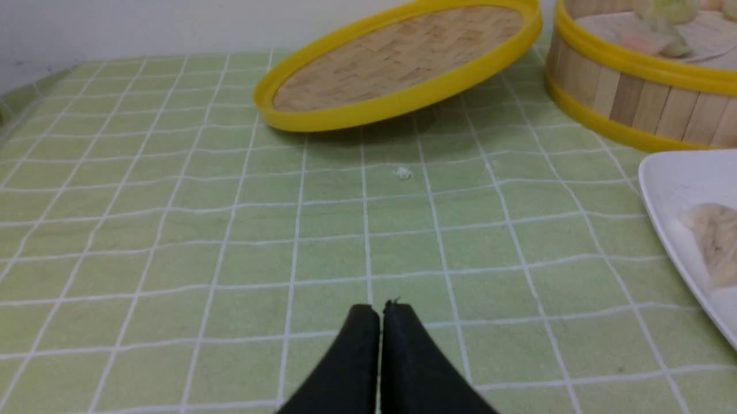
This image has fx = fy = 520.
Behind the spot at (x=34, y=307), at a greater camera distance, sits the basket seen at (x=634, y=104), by 72 millimeters.
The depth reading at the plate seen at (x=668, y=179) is 348 millimeters.
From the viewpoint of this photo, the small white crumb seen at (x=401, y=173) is 399 millimeters away.
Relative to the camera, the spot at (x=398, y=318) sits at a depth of 106 millimeters.
